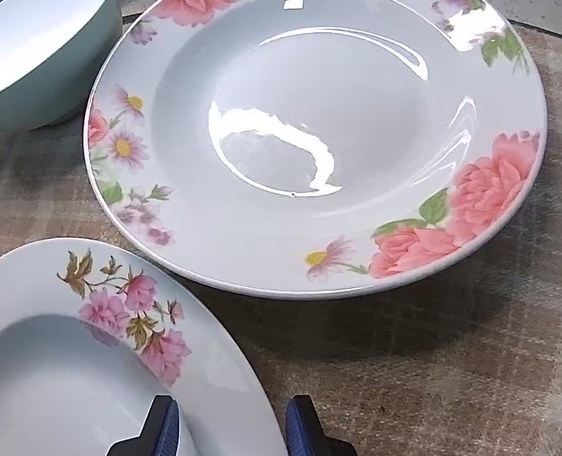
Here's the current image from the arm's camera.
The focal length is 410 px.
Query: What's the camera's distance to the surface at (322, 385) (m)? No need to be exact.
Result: 0.13 m
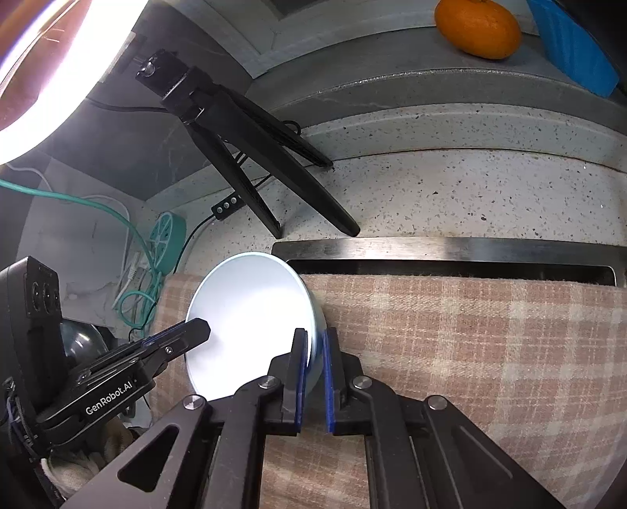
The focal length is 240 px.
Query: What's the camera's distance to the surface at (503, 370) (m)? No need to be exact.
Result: 0.11 m
